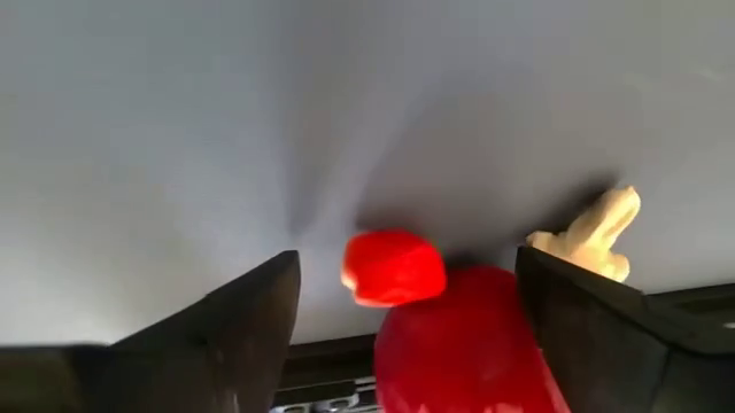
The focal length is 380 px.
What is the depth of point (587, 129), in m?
0.09
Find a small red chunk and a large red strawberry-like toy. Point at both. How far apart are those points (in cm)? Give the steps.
Small red chunk: at (394, 267), depth ~ 9.9 cm
Large red strawberry-like toy: at (470, 336), depth ~ 10.1 cm
Gap in the image plane ~ 2.8 cm
Depth gap = 10.1 - 9.9 = 0.2 cm
Distance = sqrt(gap in the image plane**2 + depth gap**2) = sqrt(2.8**2 + 0.2**2) = 2.8 cm
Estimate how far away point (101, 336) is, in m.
0.14
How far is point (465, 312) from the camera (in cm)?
10.5
